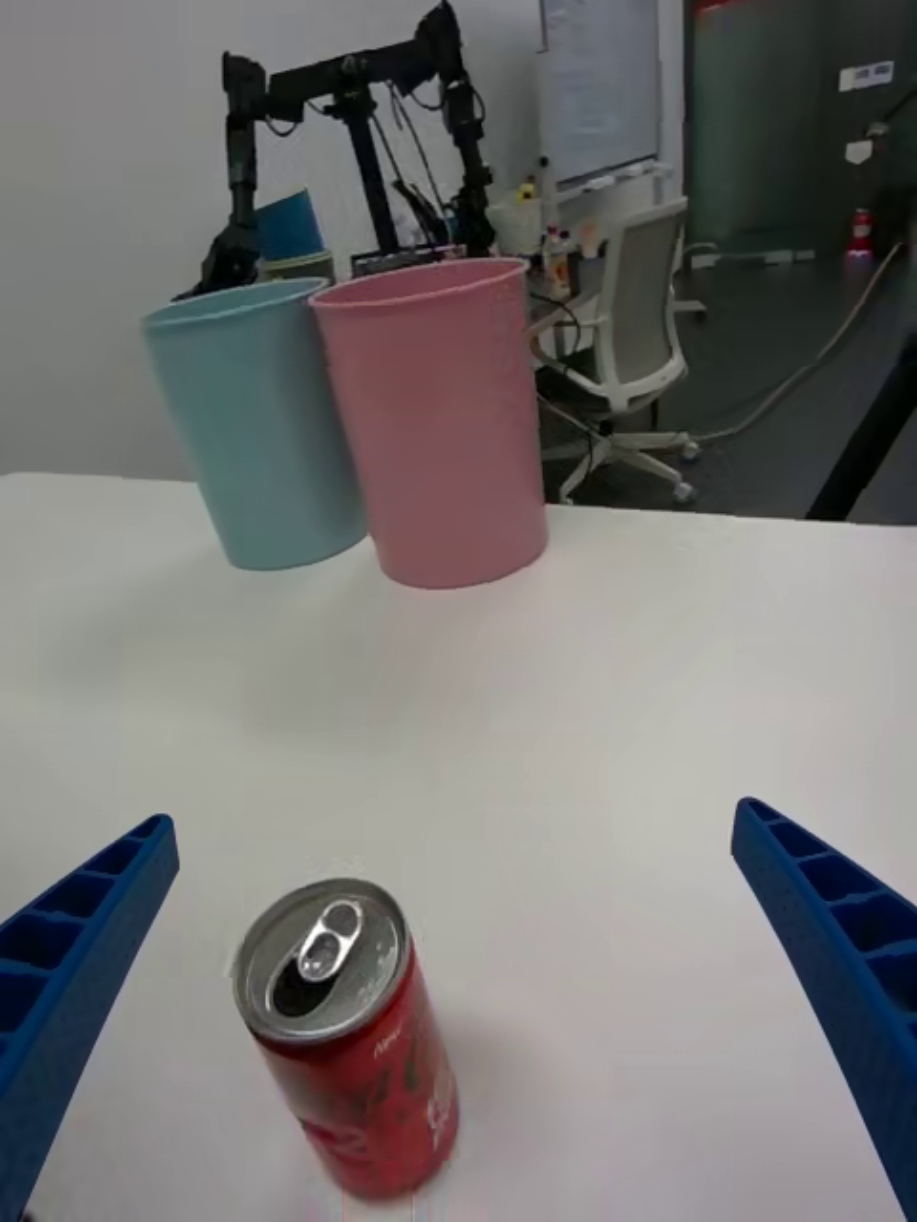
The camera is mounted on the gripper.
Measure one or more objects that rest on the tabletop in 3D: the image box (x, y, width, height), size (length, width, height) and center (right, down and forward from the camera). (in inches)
red soda can: [233, 880, 225, 319], [2.0, 1.9, 4.1], [-1.2, 5.7, 9.5] in

